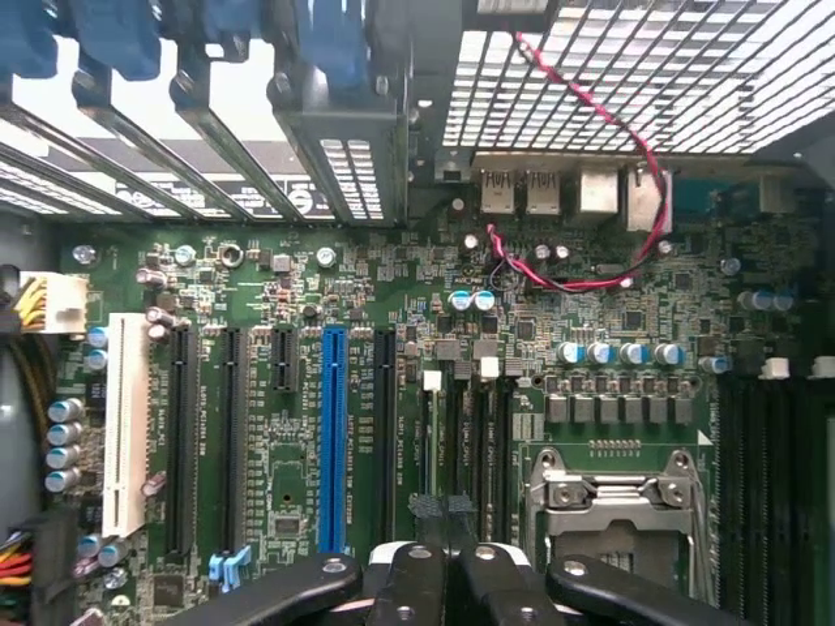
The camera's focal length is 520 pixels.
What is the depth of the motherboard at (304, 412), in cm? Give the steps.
Real span ≈ 26.8 cm
Opposite edges: (78, 422), (718, 396)
Span in the image = √((718 - 78)² + (422 - 396)²) = 641 px
Depth = focal length · real span / span in the image = 520 · 26.8 / 641 = 21.7 cm
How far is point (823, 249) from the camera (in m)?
0.219
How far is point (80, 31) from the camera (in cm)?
9.4
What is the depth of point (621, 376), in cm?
21.5
